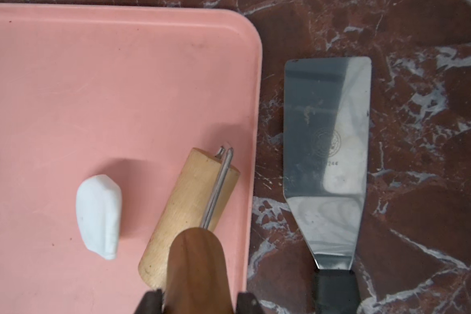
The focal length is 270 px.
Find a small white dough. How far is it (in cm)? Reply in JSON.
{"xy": [99, 196], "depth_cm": 21.5}
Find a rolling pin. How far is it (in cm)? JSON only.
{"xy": [188, 199], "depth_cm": 18.3}
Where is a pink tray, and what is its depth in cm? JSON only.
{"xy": [61, 93], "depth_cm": 24.7}
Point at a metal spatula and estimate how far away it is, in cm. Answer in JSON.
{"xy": [326, 84], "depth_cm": 21.0}
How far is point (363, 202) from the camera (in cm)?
21.4
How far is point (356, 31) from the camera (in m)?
0.225
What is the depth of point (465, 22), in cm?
21.6
